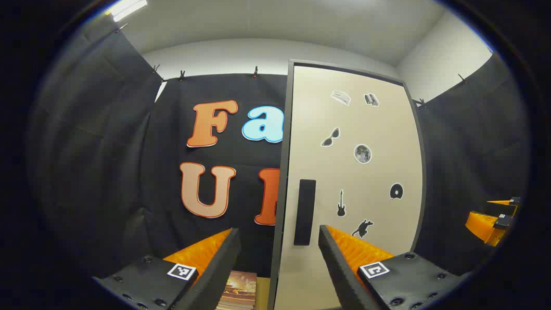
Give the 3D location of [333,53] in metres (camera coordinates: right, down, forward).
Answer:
(0.684, -1.370, 1.546)

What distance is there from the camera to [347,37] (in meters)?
1.398

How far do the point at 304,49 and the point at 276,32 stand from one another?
0.467 meters

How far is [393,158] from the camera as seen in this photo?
31.5 centimetres

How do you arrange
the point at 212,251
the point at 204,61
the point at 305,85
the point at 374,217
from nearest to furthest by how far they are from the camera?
the point at 212,251
the point at 374,217
the point at 305,85
the point at 204,61

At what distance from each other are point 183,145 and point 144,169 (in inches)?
11.26

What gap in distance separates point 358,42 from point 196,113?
208.7 cm

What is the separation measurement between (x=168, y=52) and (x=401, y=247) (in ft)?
9.634

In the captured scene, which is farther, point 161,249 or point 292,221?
point 161,249

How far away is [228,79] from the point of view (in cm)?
96.9

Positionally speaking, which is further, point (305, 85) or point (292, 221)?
point (305, 85)

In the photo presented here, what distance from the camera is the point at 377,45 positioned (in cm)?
135.8

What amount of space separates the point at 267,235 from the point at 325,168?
55.5cm

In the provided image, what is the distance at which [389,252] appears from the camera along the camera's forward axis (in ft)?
0.839

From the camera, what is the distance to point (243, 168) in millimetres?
766

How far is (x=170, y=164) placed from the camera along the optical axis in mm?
778

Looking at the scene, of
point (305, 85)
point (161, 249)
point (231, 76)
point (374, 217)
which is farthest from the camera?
point (231, 76)

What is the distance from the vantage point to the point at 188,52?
1513mm

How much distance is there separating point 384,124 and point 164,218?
42.17 inches

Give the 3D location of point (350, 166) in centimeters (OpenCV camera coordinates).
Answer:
(15.5, 2.8, 31.6)

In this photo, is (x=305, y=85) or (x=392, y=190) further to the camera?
(x=305, y=85)

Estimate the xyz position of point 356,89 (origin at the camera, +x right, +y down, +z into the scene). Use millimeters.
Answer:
(209, -192, 364)

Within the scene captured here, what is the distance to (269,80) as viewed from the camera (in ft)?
3.197
